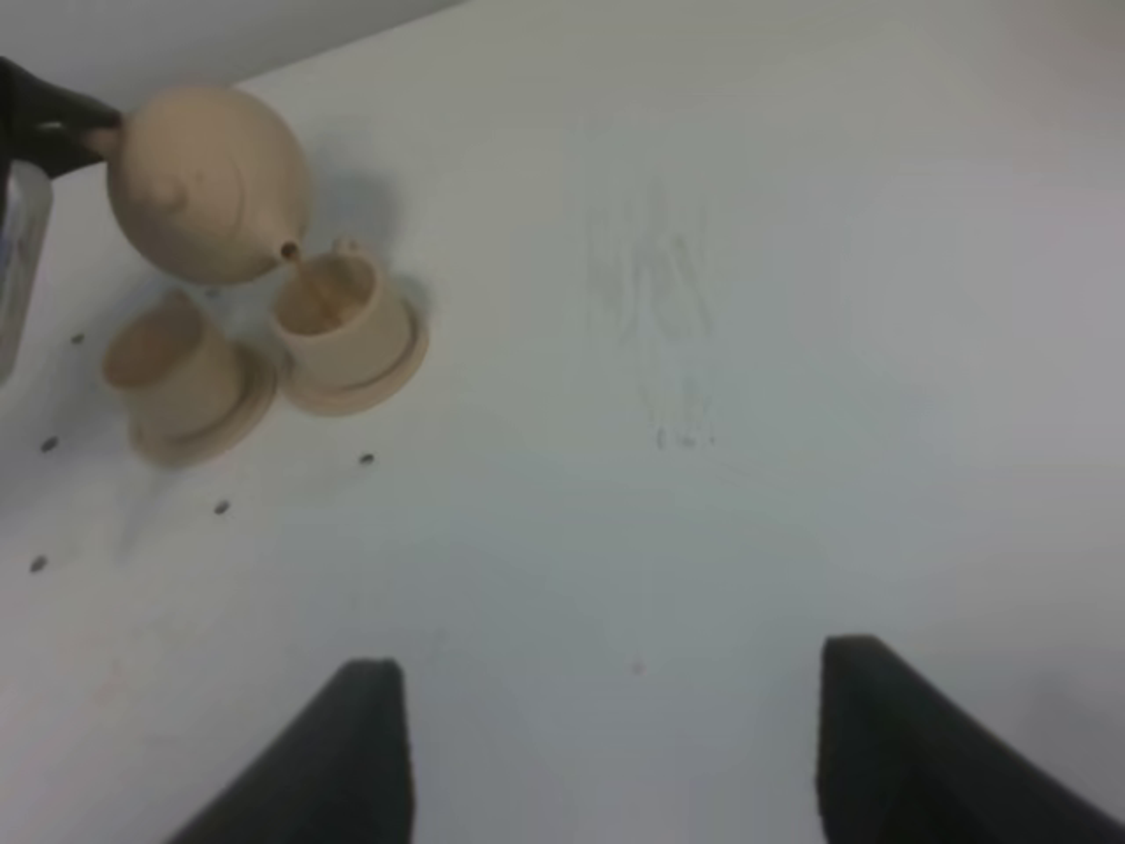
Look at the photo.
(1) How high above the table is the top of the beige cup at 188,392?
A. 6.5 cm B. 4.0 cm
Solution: A.
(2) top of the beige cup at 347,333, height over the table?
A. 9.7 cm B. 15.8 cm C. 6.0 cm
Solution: C.
